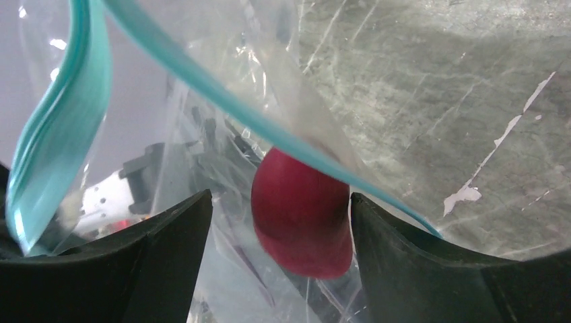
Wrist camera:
tool tip to the dark red toy fruit ... 16 millimetres
